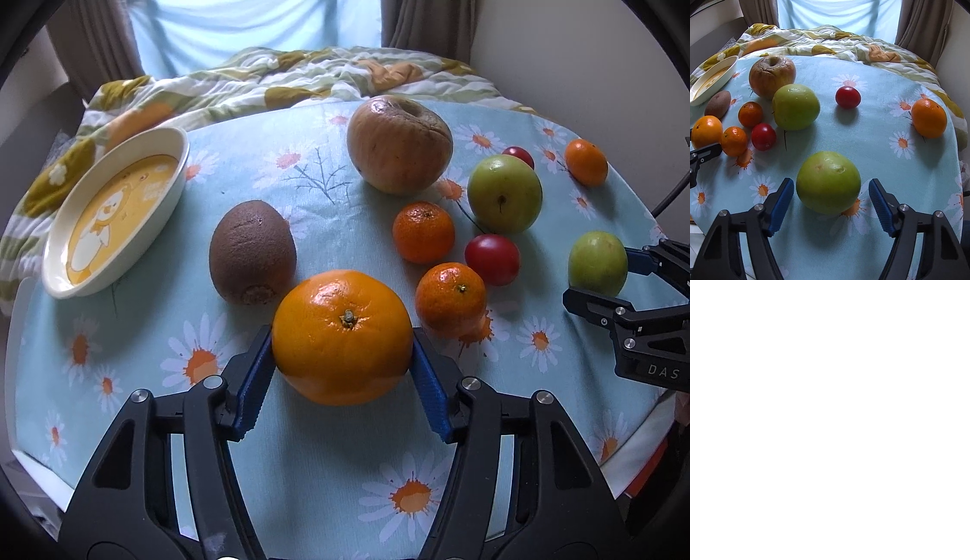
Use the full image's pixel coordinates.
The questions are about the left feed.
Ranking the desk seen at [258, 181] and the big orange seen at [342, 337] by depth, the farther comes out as the desk.
